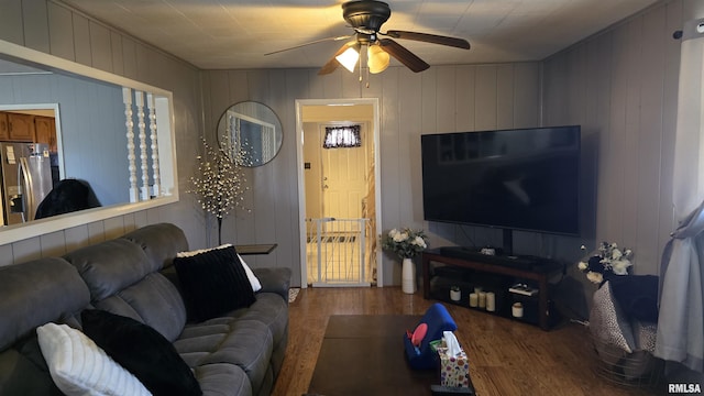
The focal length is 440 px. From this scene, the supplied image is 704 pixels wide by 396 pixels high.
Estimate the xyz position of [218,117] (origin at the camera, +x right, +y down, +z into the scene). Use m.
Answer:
(-1.45, -0.88, 4.78)

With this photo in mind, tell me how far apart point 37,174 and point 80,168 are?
468 millimetres

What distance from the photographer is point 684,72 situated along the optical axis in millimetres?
2439

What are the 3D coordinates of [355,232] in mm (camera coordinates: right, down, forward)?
(69, 622, 7887)

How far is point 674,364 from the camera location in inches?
104

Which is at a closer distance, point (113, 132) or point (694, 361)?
point (694, 361)

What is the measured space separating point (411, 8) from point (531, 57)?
214 cm

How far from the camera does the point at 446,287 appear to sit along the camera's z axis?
4.47 metres

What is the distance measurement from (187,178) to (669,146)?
156 inches

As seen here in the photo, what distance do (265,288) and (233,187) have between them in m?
1.79

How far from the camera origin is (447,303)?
439cm

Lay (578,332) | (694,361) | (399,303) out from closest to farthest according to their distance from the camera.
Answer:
(694,361)
(578,332)
(399,303)

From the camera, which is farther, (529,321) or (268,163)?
(268,163)

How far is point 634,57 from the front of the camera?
10.4 feet

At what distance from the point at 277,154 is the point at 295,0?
2.31 metres

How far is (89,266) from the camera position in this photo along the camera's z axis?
2.23 meters

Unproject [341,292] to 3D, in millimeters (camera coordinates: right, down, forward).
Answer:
(-115, 1036, 4836)

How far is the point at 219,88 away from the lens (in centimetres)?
476

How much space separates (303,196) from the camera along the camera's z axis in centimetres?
487

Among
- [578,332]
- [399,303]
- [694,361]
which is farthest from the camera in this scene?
[399,303]

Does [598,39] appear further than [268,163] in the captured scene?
No

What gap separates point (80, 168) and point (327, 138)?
4584mm

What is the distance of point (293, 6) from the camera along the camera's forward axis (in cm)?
278
